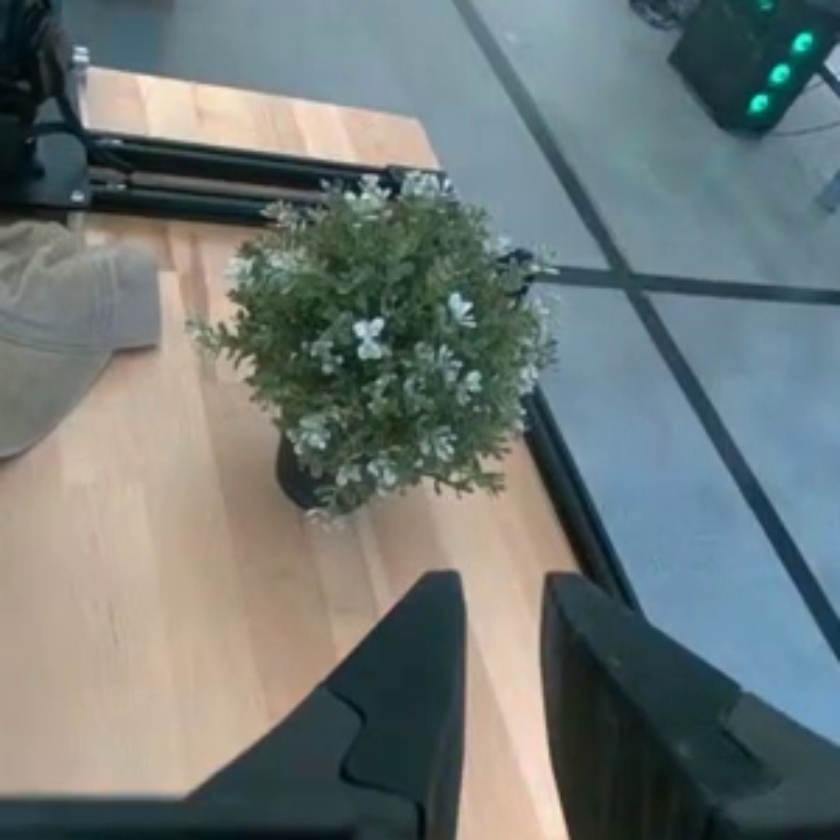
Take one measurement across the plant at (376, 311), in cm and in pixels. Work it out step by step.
Real span: about 17.2 cm
Opposite edges: (296, 208), (492, 460)
Apparent span = sqrt((492 - 296)^2 + (460 - 208)^2) = 319 px
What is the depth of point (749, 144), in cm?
337.4
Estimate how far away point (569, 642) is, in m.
0.093
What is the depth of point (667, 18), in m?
3.895
